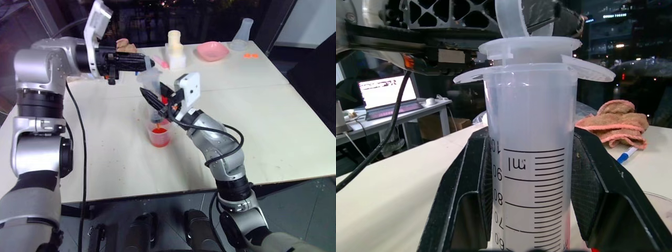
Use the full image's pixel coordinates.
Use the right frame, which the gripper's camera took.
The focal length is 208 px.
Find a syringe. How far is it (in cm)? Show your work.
Location: (527, 152)
Opposite edges: (492, 234), (544, 36)
Size in pixels = sqrt((544 - 492)**2 + (234 - 36)**2) = 205 px
Real size ~ 7.4 cm
Distance = focal length * real size / size in pixels = 208 * 7.4 / 205 = 7.5 cm
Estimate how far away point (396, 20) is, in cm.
10.9
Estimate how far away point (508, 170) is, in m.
0.072
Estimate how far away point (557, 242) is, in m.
0.077
